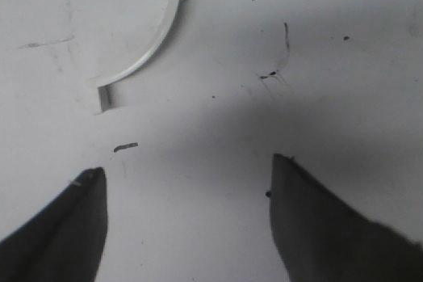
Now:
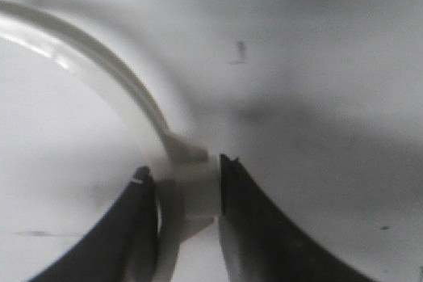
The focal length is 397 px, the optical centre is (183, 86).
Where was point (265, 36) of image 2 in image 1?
out of view
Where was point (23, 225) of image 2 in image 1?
[29, 42]
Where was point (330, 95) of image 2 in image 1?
out of view
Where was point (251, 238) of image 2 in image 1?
on the gripper
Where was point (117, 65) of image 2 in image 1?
out of view
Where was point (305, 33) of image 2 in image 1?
out of view
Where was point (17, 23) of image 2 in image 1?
out of view
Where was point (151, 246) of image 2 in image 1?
on the gripper
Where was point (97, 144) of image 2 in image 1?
out of view
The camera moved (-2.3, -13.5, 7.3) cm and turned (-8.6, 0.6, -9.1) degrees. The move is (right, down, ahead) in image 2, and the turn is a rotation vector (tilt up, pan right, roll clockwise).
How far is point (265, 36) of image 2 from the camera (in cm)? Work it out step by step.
Same point in image 1: out of view, so can't triangulate
Depth by eye ≈ 14.2 cm
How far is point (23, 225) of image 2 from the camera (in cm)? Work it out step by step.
Same point in image 1: (29, 42)
Lens distortion: small
With the camera's turn undone = (29, 42) rotated by (8.6, -0.6, 9.1) degrees = (33, -45)
Parallax in y = -45 − 225 = -270 px
Pixels from centre = -45 − 86 = -131 px
Depth = (focal length × move down − pixels from centre × move ahead) / parallax = (397 × (-13.5) − (-131) × 7.3) / (-270) = (-5359.5 − (-956.3)) / (-270) = -4403.2 / (-270) = 16.3 cm
